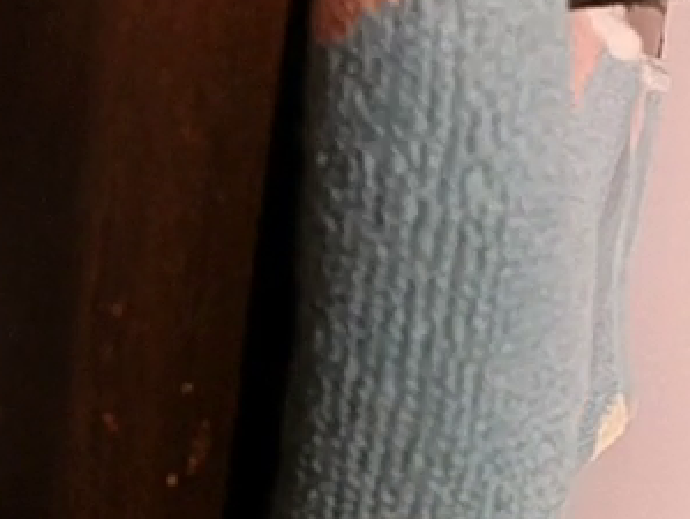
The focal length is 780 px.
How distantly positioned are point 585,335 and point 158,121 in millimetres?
40

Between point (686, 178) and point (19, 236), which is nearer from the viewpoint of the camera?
point (19, 236)

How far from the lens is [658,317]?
19.75 inches

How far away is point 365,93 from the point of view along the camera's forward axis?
0.185 feet

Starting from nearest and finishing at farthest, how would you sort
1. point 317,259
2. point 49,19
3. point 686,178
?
point 49,19 < point 317,259 < point 686,178

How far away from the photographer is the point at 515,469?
6.1 cm

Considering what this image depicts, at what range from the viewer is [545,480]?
63mm

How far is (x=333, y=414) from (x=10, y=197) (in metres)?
0.031

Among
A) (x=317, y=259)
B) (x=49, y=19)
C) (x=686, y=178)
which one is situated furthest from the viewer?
(x=686, y=178)

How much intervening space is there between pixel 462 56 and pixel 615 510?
545mm

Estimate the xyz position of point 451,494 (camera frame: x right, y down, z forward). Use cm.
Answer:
(0.8, 1.9, 6.0)

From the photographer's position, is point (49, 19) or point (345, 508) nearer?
point (49, 19)

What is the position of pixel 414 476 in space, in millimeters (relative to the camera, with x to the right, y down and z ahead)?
(5, 17, 60)

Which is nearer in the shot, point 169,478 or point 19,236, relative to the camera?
point 19,236

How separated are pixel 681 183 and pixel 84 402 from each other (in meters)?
0.500

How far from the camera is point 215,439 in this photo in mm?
71

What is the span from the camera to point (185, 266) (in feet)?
0.196

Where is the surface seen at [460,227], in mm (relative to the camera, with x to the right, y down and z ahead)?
(8, -2, 56)

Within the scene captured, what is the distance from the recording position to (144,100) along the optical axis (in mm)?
50

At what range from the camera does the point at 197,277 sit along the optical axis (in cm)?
6.1

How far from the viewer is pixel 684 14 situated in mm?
471
